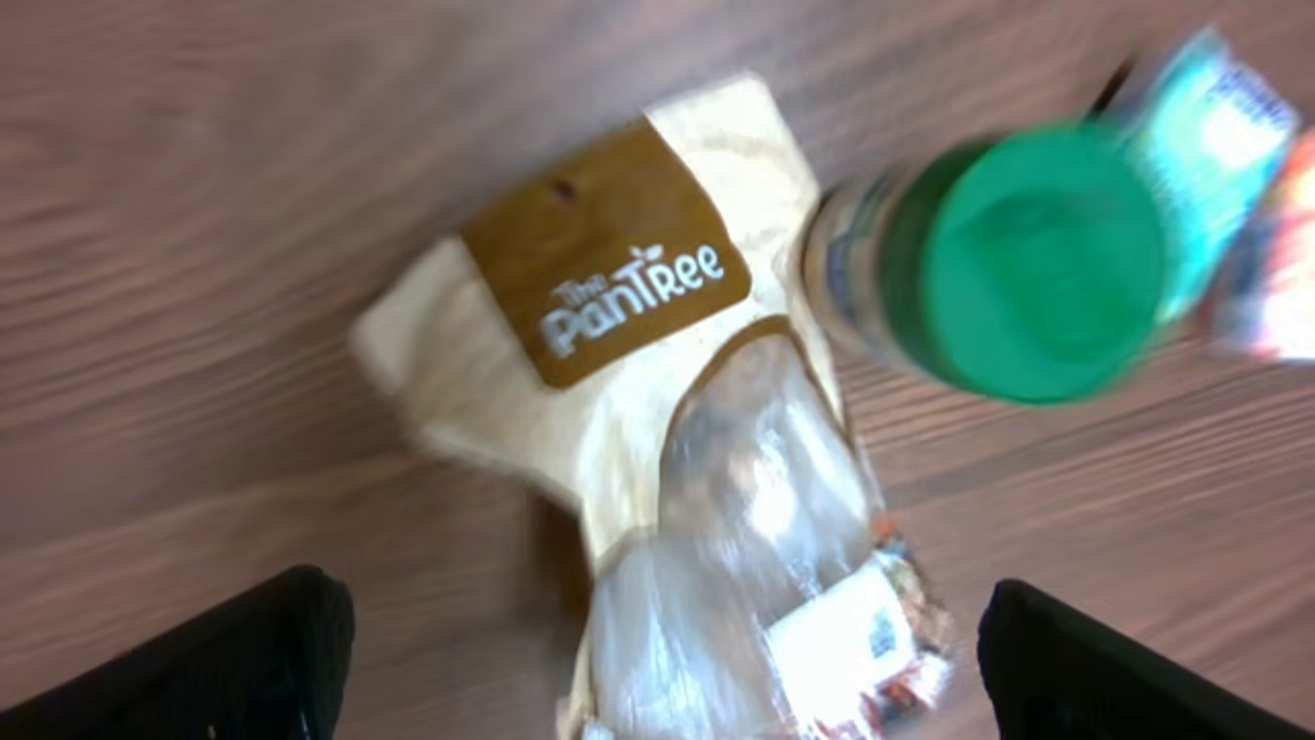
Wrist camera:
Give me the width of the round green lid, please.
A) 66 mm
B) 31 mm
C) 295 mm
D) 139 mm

A

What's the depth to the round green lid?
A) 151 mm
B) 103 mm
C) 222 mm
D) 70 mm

A

